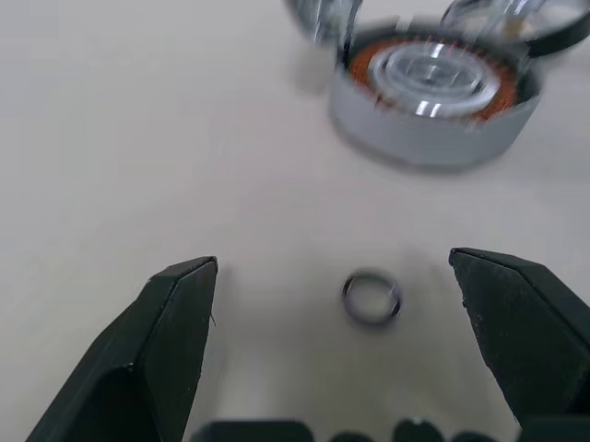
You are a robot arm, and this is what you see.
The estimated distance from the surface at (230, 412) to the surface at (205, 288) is 4 centimetres.
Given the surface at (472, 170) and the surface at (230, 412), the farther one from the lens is the surface at (472, 170).
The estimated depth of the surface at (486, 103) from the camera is 16 centimetres.
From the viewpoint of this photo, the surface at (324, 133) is 17 centimetres away.
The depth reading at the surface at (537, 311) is 7 centimetres.
